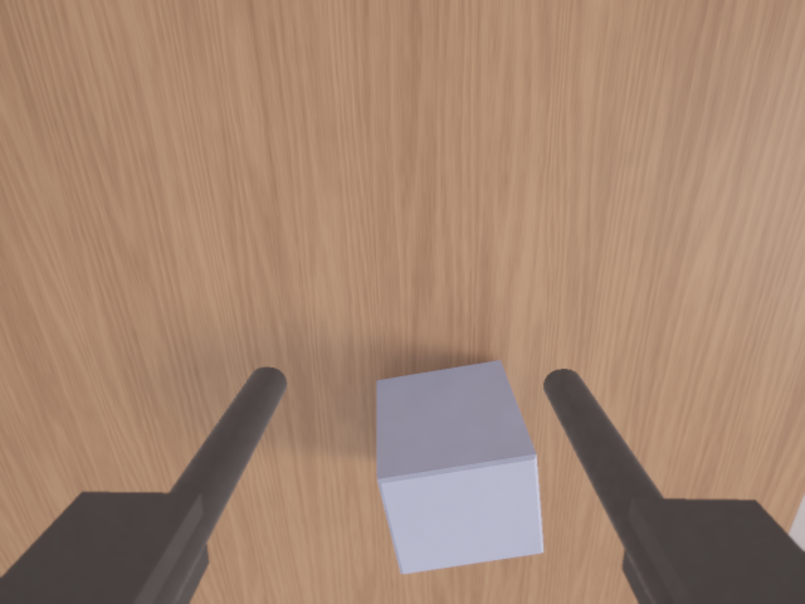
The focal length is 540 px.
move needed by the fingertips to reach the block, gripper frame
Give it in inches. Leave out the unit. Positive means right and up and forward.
[0.6, -1.9, 1.1]

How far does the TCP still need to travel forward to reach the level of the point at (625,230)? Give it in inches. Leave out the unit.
3.4

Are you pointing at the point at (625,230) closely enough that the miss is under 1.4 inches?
no

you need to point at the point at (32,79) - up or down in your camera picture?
up

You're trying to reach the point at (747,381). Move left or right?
right

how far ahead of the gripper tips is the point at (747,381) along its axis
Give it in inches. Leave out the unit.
4.1

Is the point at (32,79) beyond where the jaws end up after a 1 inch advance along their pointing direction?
yes

